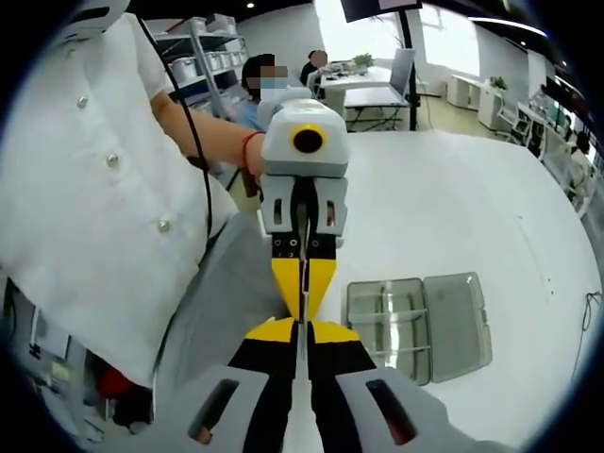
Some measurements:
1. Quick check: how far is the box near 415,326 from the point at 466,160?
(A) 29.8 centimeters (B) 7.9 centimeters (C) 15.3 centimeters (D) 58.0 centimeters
D
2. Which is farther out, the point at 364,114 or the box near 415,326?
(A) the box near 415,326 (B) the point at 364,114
B
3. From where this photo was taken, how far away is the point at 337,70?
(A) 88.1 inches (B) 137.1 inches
A
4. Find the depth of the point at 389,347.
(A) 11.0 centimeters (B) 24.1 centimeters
B
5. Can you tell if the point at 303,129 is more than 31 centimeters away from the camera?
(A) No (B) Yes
A
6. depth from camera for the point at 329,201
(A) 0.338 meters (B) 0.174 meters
B
